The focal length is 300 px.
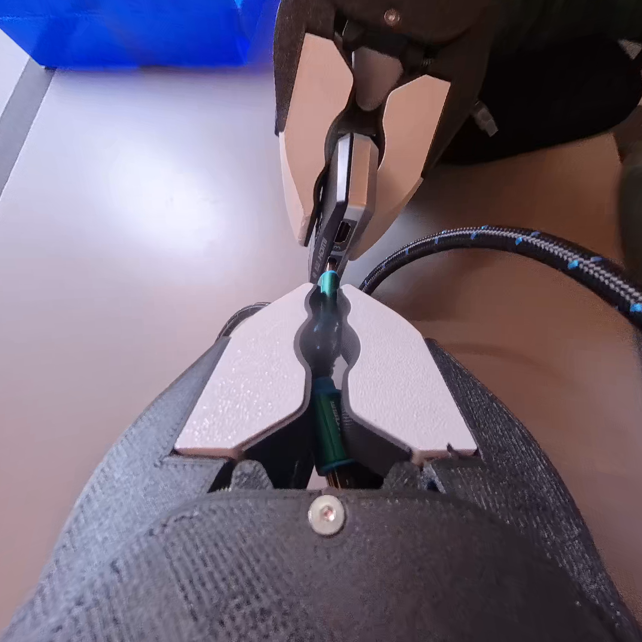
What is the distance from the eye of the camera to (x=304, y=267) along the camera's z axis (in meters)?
0.239

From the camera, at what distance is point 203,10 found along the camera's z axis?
26.3 cm

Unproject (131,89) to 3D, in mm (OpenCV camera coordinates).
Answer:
(-209, -257, 327)

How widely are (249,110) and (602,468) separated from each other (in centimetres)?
39.7

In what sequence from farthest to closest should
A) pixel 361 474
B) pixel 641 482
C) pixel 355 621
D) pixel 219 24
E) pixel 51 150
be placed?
pixel 51 150
pixel 219 24
pixel 641 482
pixel 361 474
pixel 355 621

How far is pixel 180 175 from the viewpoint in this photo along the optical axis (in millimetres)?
283

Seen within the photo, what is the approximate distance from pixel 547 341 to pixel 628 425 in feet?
0.204

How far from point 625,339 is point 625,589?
0.137m

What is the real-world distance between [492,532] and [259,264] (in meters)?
0.225

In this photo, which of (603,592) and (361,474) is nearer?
(603,592)

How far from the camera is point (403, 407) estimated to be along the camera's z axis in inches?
2.90

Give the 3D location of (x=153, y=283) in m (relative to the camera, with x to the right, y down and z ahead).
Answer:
(-0.139, -0.032, 0.253)

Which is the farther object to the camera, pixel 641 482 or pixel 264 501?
pixel 641 482

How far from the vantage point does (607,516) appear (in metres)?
0.169

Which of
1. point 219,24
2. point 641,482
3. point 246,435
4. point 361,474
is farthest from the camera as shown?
point 219,24

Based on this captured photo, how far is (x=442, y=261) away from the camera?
22.3cm

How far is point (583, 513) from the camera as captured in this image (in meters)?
0.172

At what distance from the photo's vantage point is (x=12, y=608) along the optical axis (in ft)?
0.657

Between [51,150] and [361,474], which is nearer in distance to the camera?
[361,474]

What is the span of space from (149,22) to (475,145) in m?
0.328

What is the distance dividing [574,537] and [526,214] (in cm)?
23.8

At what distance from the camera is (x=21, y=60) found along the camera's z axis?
0.370 meters

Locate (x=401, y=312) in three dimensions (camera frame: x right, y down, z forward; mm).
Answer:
(58, -7, 217)
